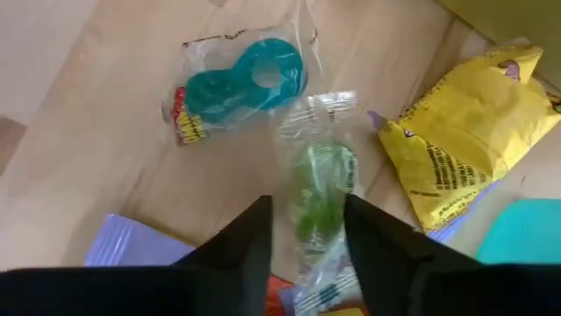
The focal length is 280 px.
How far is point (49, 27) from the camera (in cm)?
9.5
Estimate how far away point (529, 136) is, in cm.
9.6
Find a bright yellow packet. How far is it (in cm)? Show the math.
Position in the image: (460, 132)
Edge pixels: (401, 185), (535, 79)
Apparent size = √((535 − 401)² + (185 − 79)²) = 171 px
Actual size ≈ 5.9 cm
Depth = focal length × actual size / apparent size = 280 × 5.9 / 171 = 9.7 cm
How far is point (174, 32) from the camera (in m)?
0.101
